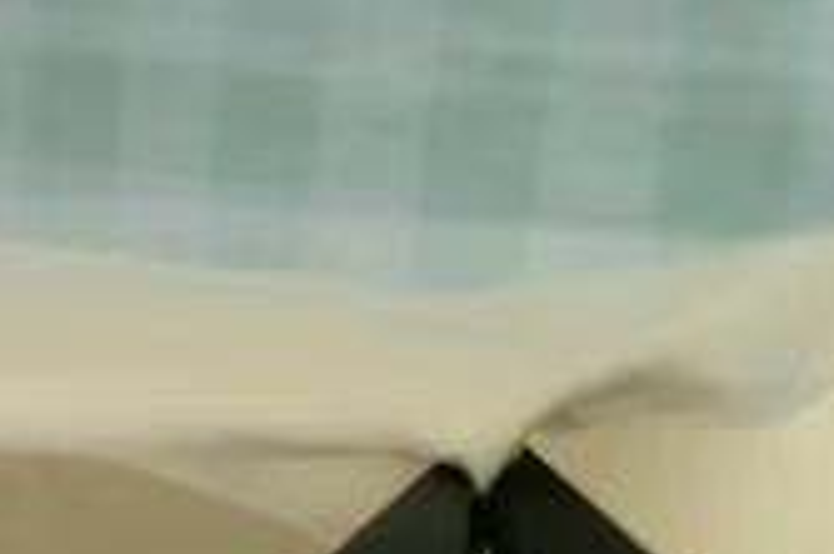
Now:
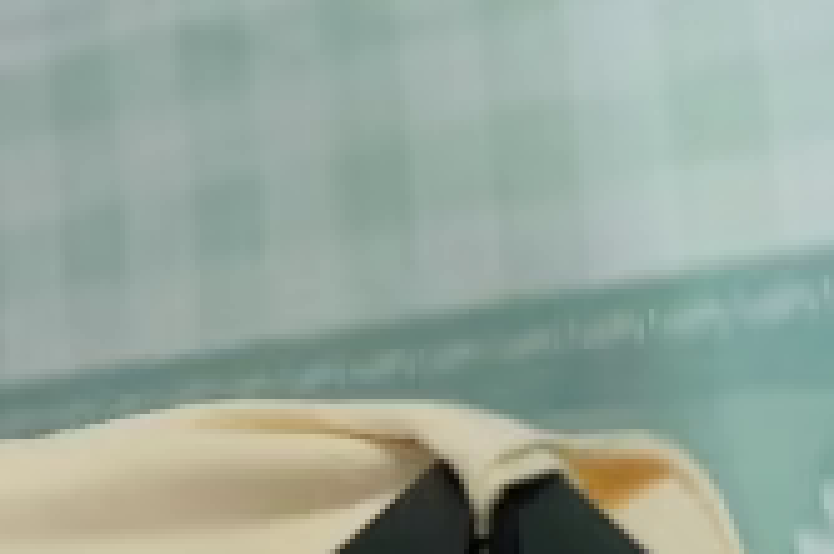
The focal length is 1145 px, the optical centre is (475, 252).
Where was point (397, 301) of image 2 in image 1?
out of view
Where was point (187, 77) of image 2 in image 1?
[224, 172]
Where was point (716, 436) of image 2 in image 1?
out of view
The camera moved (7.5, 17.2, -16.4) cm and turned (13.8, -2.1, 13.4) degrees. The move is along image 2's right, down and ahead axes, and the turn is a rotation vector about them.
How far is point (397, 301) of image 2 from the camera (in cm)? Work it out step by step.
Same point in image 1: out of view, so can't triangulate
Depth ≈ 50.7 cm
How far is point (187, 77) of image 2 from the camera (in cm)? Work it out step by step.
Same point in image 1: (224, 172)
Lens distortion: small
With the camera's turn undone = (224, 172) rotated by (-13.8, 2.1, -13.4) degrees = (284, 504)
Disparity in y = 504 − 77 = 427 px
Pixels from centre = 504 − 252 = 252 px
Depth = (focal length × move down − pixels from centre × move ahead) / disparity = (1145 × 17.2 − 252 × (-16.4)) / 427 = (19694 − (-4132.8)) / 427 = 23826.8 / 427 = 55.8 cm
